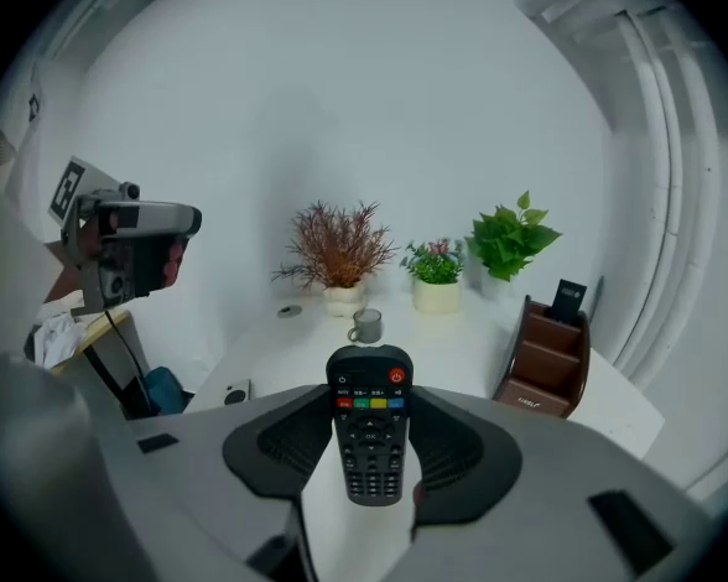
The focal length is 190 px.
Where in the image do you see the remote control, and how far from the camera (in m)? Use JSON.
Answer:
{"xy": [368, 434], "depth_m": 0.090}

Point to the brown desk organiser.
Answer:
(547, 359)

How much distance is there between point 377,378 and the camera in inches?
3.46

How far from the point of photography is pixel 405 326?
1.368ft

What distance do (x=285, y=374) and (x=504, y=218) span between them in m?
0.56

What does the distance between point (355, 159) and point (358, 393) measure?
1.829ft

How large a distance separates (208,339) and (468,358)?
3.349ft

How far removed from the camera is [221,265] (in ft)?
1.90

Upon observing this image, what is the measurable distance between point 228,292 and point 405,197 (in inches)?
27.33

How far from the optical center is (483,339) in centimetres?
34.7

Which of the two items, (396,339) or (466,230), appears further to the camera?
(466,230)

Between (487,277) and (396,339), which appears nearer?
(396,339)

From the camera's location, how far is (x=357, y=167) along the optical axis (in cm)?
46.8

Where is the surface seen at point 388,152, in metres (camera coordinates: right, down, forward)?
(0.065, -0.382, 0.451)

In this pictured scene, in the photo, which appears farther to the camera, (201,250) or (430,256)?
(201,250)

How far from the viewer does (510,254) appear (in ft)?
1.12

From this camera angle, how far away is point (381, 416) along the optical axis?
88 millimetres

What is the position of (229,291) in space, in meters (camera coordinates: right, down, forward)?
(-0.502, -0.001, 0.618)

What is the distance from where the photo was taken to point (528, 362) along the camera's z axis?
0.19 metres
